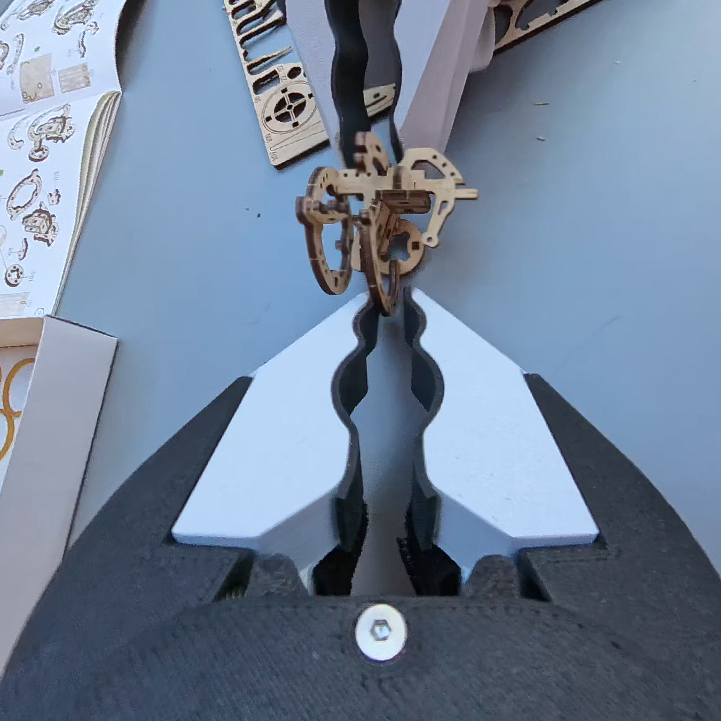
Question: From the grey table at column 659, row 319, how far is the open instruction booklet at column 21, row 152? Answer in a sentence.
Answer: The open instruction booklet at column 21, row 152 lies at a distance from the grey table at column 659, row 319 of about 33.6 centimeters.

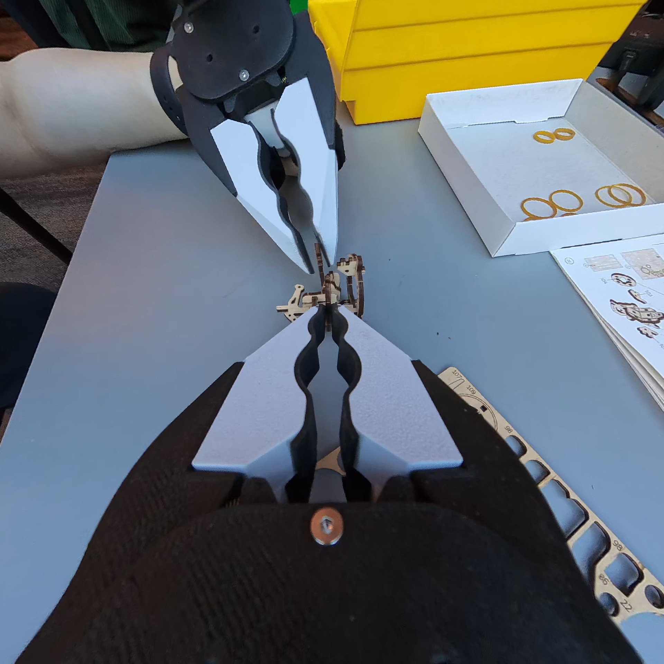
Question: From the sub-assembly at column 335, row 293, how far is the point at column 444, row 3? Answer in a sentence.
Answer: The point at column 444, row 3 lies at a distance from the sub-assembly at column 335, row 293 of about 27.7 centimeters.

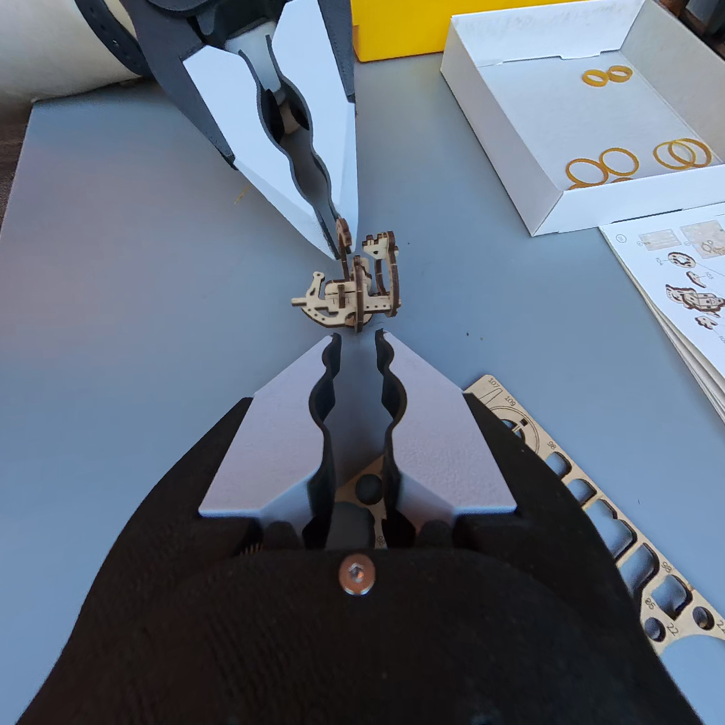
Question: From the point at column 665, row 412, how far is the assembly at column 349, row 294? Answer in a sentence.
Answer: The assembly at column 349, row 294 lies at a distance from the point at column 665, row 412 of about 17.3 centimeters.

